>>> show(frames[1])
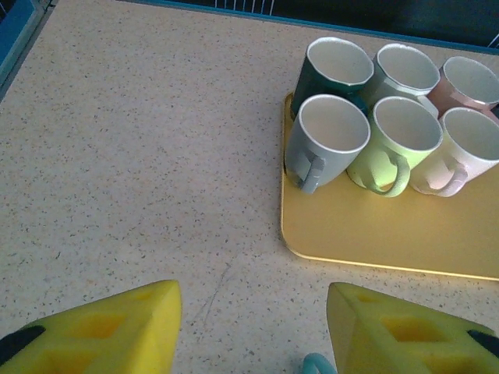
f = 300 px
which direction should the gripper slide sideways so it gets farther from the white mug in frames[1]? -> left
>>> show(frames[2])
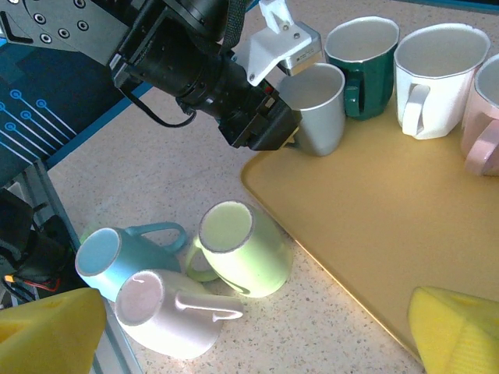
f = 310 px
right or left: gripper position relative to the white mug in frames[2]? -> right
